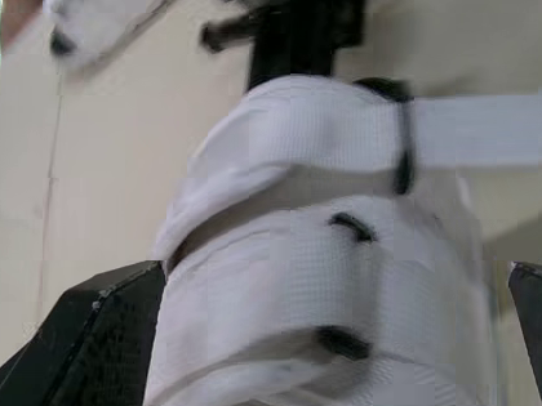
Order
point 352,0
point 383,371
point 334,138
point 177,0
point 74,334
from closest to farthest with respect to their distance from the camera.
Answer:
1. point 74,334
2. point 383,371
3. point 334,138
4. point 352,0
5. point 177,0

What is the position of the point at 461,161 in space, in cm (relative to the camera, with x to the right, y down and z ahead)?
(4.6, -1.0, 12.3)

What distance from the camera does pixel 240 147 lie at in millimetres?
142

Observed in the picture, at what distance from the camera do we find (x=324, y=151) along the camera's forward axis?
0.429 feet

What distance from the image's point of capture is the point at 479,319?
0.142m

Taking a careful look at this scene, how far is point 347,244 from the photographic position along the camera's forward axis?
0.365 ft

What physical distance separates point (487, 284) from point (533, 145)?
1.92 inches

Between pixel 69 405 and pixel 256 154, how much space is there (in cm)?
8.5

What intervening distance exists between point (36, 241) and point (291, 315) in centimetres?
32.1

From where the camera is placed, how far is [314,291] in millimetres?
102

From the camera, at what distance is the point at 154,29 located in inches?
15.83

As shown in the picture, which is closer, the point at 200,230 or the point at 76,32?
the point at 200,230

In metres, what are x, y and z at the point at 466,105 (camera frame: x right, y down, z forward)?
(0.051, -0.025, 0.131)

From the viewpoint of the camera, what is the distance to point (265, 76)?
0.603ft

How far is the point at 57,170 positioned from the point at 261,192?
31.5 centimetres

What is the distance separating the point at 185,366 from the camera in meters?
0.110

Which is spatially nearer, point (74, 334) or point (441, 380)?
point (74, 334)

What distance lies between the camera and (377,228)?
0.119m

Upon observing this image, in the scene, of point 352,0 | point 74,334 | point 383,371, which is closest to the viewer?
point 74,334

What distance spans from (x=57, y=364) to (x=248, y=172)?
7.7cm

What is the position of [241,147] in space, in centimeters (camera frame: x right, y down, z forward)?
(-0.8, -1.5, 14.2)

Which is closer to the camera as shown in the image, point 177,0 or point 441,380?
point 441,380
